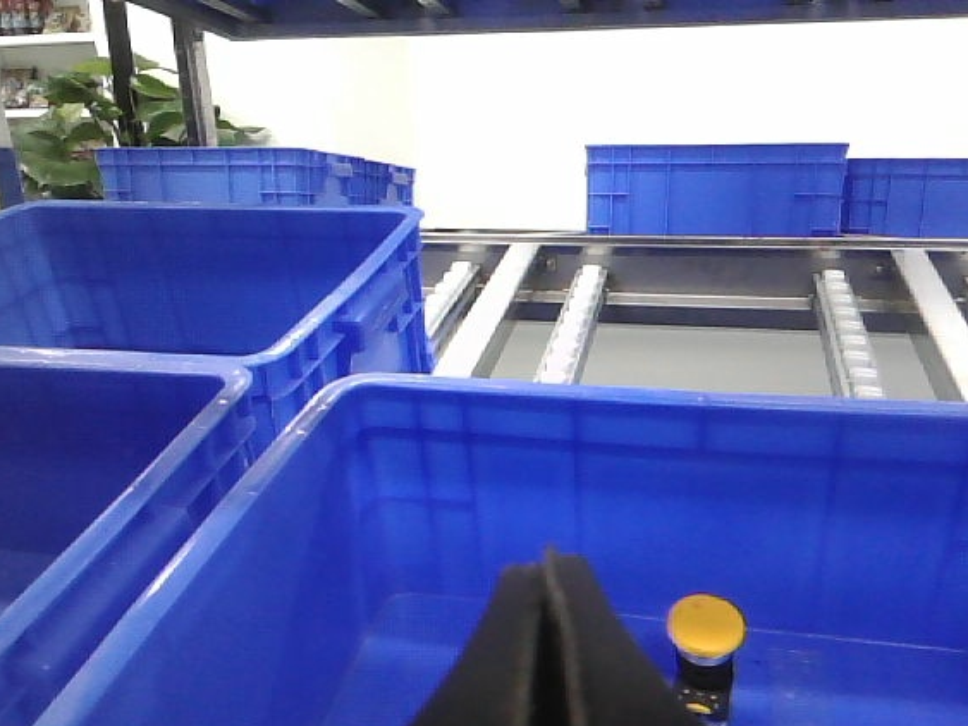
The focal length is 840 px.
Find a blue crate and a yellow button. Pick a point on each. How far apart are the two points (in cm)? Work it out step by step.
Blue crate: pixel (783, 188), depth ≈ 142.9 cm
Yellow button: pixel (707, 627), depth ≈ 42.6 cm
Gap in the image plane ≈ 57.3 cm
Depth gap = 142.9 - 42.6 = 100.3 cm
Straight-line distance = √(gap in the image plane² + depth gap²) = √(57.3² + 100.3²) = 115.5 cm
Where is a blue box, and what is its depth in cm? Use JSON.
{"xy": [305, 293], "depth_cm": 84.0}
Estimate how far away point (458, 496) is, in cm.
51.4
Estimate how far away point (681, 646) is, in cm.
42.1
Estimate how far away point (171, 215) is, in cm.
83.1
